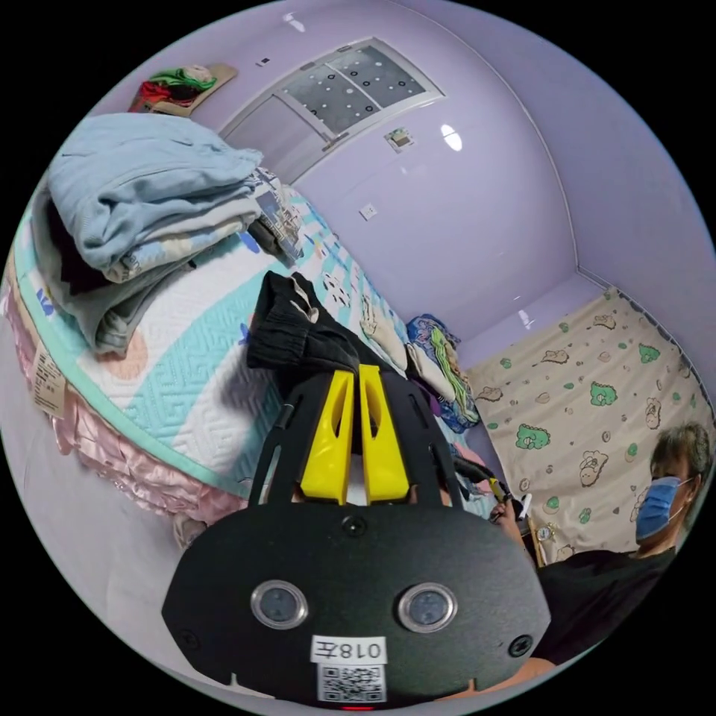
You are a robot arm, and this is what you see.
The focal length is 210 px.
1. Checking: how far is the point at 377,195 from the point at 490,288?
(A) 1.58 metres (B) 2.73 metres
A
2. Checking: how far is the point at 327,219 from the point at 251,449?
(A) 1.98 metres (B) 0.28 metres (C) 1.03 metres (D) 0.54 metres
A
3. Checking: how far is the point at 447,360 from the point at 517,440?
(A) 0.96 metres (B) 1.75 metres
A
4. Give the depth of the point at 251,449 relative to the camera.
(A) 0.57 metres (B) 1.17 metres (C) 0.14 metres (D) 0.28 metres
D
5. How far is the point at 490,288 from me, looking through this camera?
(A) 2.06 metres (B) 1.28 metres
A
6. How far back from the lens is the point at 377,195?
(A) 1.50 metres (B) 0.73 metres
A
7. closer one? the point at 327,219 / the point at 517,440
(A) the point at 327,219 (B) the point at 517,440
B
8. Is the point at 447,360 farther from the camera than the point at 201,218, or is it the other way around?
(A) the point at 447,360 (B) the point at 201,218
A
